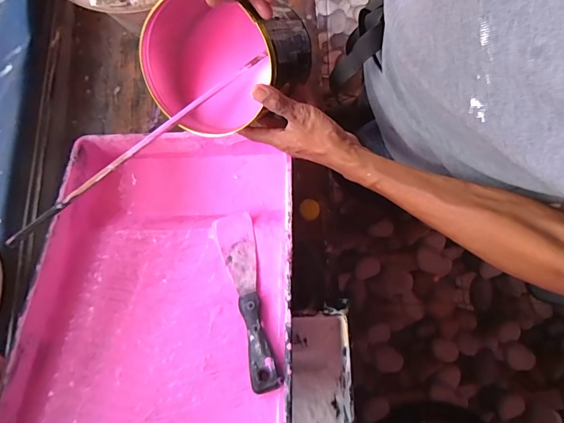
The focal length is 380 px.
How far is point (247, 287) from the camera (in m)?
0.424
